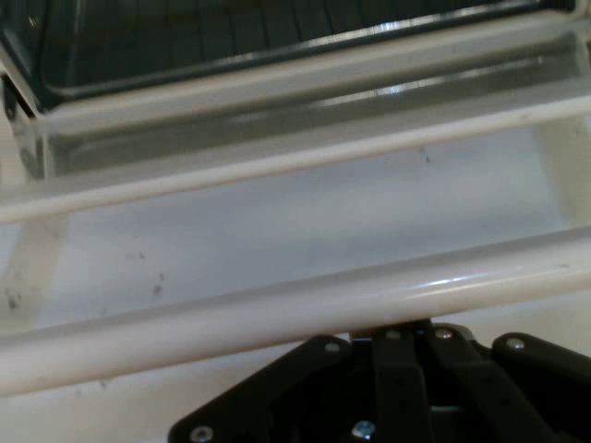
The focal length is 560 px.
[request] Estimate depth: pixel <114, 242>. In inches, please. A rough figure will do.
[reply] 15
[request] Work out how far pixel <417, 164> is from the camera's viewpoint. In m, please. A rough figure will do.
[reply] 0.39
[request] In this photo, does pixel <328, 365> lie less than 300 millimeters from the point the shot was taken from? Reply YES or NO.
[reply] YES
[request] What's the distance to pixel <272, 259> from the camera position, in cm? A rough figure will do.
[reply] 36
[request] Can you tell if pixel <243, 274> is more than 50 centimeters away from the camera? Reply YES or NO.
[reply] NO
